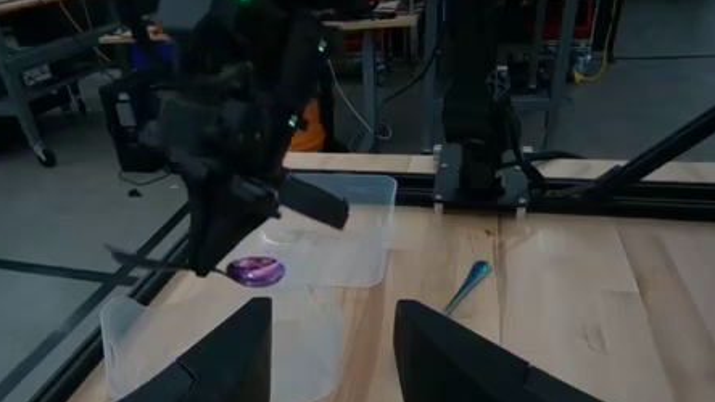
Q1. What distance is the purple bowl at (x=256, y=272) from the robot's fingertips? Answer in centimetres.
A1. approx. 36.3 centimetres

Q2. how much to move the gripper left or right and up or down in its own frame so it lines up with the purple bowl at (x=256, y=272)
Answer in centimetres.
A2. 4.6 centimetres to the left, 13.4 centimetres down

